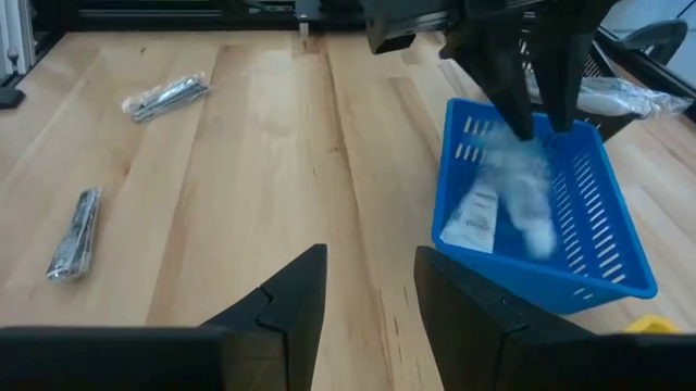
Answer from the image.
Quick one: depth of the white sachet @ (476, 217)? In m, please. It's about 0.253 m away.
please estimate depth for pixel (393, 248)
In m, please. I'd estimate 0.252 m.
How far is pixel (159, 134) to pixel (372, 140)? In m, please. Roughly 0.197 m in a straight line.
What's the depth to pixel (580, 216)? In m, please. That's 0.245 m.
Say how far pixel (413, 124) is from pixel (580, 216). In m, please. Roughly 0.169 m in a straight line.
